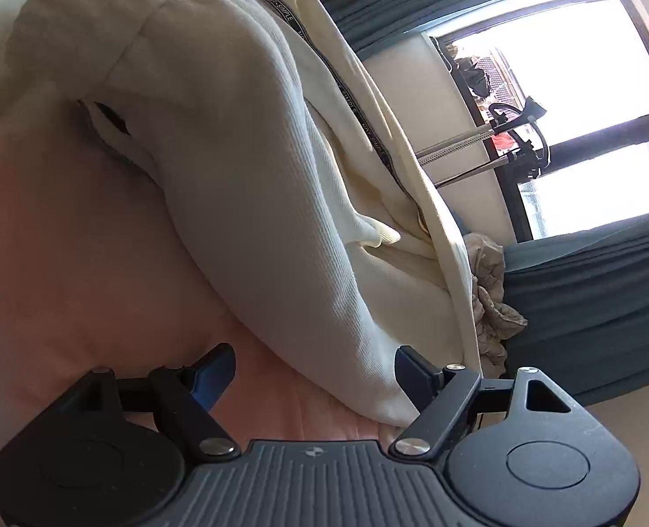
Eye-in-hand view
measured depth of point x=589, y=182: 136.9 centimeters.
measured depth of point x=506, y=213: 153.9 centimeters.
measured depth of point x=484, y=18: 123.4 centimeters.
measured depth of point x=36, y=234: 8.5 centimeters.
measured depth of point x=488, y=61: 141.2 centimeters.
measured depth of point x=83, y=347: 9.2 centimeters.
